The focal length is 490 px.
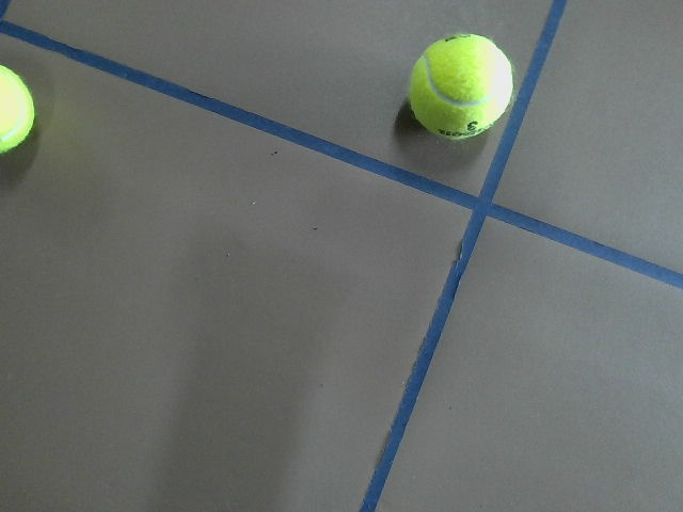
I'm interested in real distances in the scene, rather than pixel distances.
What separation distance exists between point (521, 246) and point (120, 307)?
0.30m

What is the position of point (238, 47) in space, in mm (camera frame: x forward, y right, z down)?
(376, -80, -158)

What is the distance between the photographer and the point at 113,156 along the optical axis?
0.37 meters

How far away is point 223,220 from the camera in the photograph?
369 millimetres

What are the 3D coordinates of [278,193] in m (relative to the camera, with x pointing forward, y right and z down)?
(0.370, -0.049, -0.046)

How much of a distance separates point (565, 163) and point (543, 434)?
0.20 meters

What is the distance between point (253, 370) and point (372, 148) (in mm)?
187

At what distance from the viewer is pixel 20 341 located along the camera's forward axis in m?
0.37

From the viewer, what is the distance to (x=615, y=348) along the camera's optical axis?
0.36 m

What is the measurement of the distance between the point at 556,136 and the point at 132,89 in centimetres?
32.2

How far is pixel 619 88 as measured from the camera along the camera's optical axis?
1.210ft

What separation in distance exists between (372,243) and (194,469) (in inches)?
8.30

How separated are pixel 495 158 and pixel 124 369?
31.7cm

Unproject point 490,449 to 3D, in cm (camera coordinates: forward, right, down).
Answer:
(35.7, 10.7, 14.1)

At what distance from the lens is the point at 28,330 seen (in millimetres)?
368

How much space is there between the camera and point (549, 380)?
35.9 centimetres

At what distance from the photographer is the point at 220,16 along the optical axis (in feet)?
1.24

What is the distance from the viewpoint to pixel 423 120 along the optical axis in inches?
13.26
